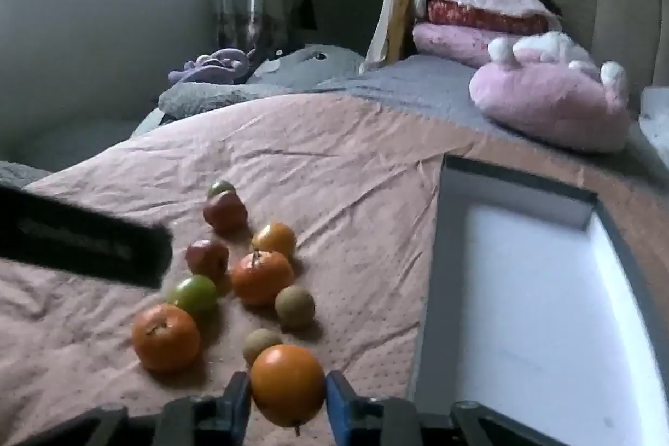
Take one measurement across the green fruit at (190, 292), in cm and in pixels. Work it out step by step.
Physical span ≈ 2.5 cm
Endpoints: (184, 279), (201, 314)
Span in pixels = √((201 − 184)² + (314 − 279)²) = 39 px
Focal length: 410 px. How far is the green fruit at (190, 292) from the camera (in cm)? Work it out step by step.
Distance = focal length × physical span ÷ span in pixels = 410 × 2.5 ÷ 39 = 26.3 cm
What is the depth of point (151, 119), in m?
1.04
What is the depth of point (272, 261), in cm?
26.6
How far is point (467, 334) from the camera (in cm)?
24.7
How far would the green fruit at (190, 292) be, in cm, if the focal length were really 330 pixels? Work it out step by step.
Distance = focal length × physical span ÷ span in pixels = 330 × 2.5 ÷ 39 = 21.2 cm
